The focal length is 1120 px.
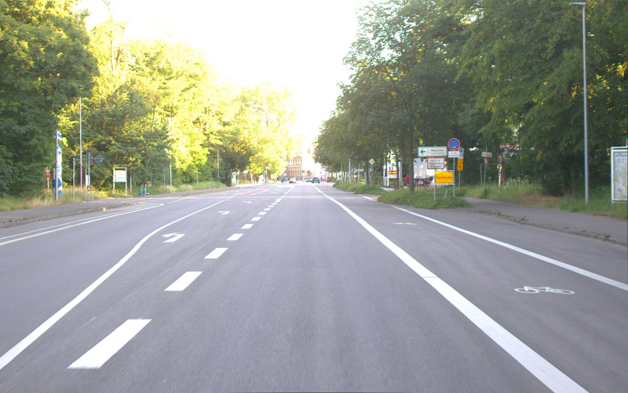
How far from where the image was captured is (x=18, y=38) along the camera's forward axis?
63.6m

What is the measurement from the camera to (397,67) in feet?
206

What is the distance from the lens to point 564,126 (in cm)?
5040

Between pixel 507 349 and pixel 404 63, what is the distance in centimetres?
5270

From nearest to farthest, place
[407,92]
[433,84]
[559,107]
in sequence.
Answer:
[559,107] < [433,84] < [407,92]

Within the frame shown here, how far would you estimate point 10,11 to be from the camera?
6107 cm

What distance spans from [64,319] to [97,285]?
3.75m

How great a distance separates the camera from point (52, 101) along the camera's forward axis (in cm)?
6702

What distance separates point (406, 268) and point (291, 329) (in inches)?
288

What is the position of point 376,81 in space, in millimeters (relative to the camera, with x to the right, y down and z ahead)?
(3553, -6080, 61605)

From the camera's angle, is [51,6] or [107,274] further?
[51,6]

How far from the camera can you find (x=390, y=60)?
209 feet

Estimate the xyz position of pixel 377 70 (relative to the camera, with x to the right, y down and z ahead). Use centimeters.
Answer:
(366, -679, 6271)

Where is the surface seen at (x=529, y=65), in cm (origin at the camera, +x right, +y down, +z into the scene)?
(1002, -583, 5159)

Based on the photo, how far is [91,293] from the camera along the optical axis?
1438 cm

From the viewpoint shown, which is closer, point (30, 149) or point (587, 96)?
point (587, 96)

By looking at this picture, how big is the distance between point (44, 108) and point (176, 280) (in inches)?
1930

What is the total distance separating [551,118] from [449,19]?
11.4 m

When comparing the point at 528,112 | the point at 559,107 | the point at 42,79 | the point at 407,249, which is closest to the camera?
the point at 407,249

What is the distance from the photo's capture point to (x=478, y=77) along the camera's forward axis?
6271 cm

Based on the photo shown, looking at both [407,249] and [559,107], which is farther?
[559,107]

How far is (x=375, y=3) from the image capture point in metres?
62.9

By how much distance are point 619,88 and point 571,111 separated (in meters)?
2.53
